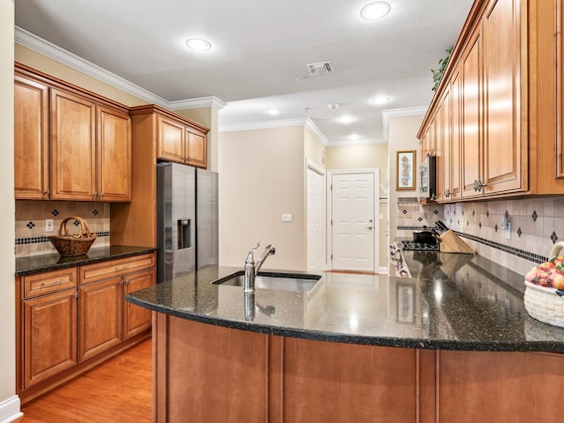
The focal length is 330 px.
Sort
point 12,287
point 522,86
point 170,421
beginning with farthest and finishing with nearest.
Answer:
point 12,287
point 170,421
point 522,86

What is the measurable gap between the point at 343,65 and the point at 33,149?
271cm

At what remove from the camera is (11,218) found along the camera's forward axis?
80.1 inches

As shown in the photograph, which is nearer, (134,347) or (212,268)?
(212,268)

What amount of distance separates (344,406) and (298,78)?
3.14 m

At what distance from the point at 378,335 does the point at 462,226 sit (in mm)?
2742

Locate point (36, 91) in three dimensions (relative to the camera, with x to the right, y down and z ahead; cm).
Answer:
(-183, -89, 247)

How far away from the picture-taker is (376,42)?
2749mm

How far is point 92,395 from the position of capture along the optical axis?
7.53 feet

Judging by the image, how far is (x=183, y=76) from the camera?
135 inches

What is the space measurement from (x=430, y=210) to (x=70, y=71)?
4.28 meters

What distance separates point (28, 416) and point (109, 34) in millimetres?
2736

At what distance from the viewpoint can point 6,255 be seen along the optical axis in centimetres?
200

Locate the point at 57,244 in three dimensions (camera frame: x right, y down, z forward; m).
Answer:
(-1.78, 0.26, 2.65)

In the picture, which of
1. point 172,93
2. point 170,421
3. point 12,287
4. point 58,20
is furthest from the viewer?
point 172,93

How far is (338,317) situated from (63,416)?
2012mm

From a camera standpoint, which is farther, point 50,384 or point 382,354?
point 50,384

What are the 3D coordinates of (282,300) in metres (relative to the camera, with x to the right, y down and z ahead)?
(0.00, 0.37, 1.37)

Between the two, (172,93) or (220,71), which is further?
(172,93)

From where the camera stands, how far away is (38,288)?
7.20ft

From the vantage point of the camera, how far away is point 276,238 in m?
5.25

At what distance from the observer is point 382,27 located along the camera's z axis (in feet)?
8.30

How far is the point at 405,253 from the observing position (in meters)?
2.99
